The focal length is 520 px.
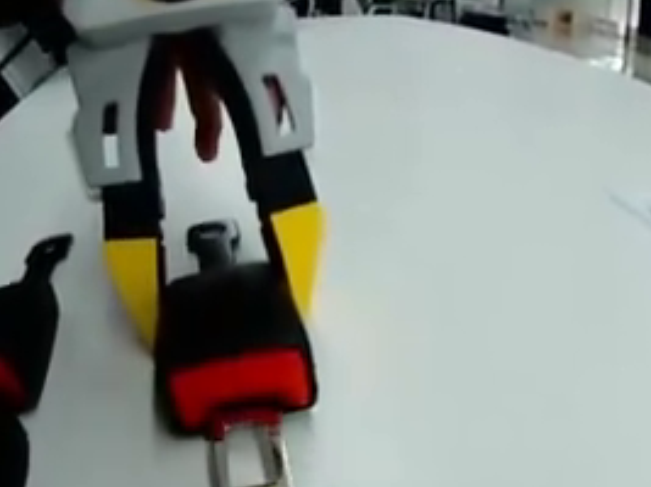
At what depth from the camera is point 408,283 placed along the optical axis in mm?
240

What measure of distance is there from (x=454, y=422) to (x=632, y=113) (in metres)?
0.638

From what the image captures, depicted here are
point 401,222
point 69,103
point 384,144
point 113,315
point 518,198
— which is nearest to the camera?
point 113,315

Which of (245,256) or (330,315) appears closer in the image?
(330,315)

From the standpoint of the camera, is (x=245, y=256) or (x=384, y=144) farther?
(x=384, y=144)

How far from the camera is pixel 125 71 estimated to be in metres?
0.186

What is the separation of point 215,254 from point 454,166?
203 mm

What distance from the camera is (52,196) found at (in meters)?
0.371

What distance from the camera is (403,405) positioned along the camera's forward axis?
0.568 feet

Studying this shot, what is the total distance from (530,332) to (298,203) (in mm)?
111

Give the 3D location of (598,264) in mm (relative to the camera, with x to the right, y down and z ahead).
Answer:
(153, 3, 261)

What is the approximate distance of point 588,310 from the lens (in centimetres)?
22.3

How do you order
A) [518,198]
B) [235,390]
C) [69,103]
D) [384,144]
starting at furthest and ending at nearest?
1. [69,103]
2. [384,144]
3. [518,198]
4. [235,390]

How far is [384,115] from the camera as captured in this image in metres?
0.499

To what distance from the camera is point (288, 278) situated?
20.0 cm

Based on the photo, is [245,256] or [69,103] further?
[69,103]

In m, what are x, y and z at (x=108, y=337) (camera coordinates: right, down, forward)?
(-0.095, 0.039, 0.210)

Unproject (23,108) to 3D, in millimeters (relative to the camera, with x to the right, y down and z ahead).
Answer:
(-504, -267, 770)

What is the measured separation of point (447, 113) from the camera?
20.01 inches

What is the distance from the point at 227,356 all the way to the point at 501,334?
0.389 ft

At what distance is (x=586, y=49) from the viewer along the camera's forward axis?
5.130 metres

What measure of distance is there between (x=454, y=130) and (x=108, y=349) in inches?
14.29

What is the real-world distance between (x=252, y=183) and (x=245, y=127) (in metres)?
0.023
